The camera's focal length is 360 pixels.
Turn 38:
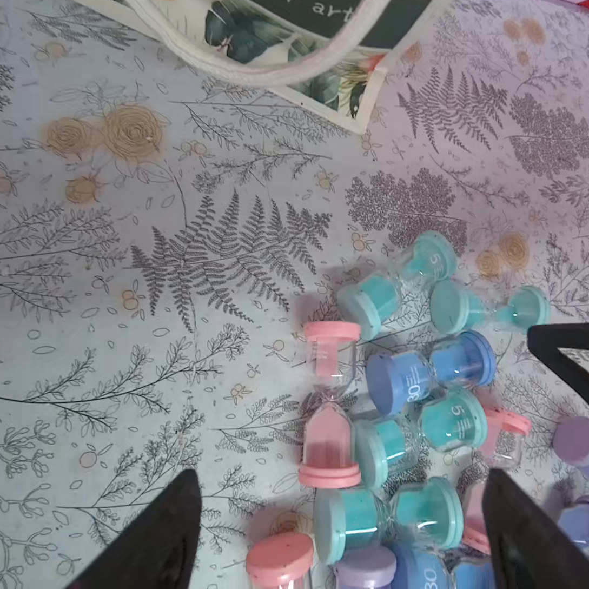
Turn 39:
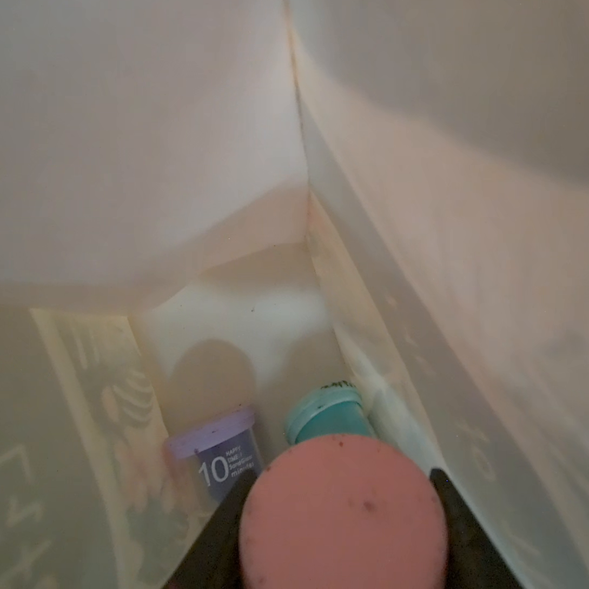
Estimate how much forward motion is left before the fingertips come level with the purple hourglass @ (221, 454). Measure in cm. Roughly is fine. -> 6
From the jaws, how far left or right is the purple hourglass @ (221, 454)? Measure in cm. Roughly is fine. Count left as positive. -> 6
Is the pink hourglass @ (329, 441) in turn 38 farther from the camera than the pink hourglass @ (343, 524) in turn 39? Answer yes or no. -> Yes.
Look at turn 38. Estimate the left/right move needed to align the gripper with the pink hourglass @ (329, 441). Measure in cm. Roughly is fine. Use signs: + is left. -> 1
